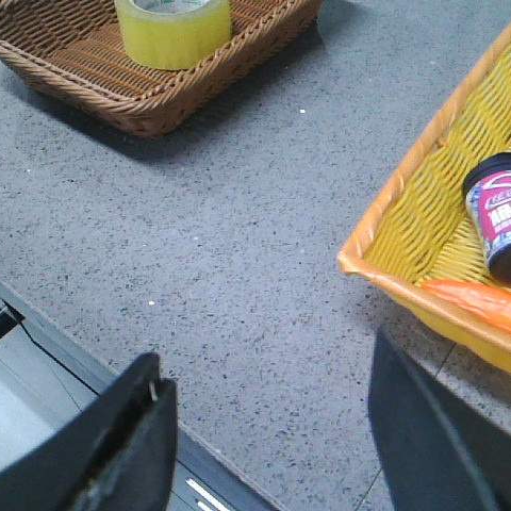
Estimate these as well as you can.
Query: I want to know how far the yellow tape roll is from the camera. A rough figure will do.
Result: I'd say 49 centimetres.
